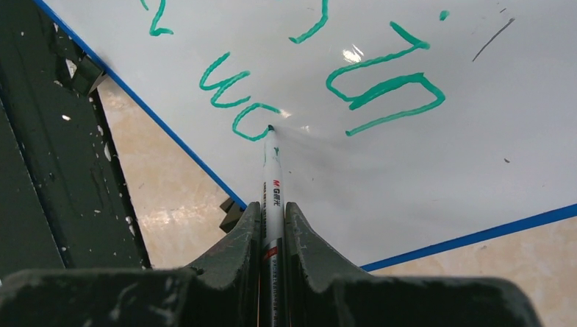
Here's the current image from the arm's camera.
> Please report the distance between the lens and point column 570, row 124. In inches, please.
4.8 inches
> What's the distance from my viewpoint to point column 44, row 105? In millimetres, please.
239 millimetres
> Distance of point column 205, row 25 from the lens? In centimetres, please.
16.4 centimetres
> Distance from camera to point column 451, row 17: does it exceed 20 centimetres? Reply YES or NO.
NO
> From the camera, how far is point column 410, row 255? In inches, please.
7.5 inches
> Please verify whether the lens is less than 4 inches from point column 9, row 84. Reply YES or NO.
NO
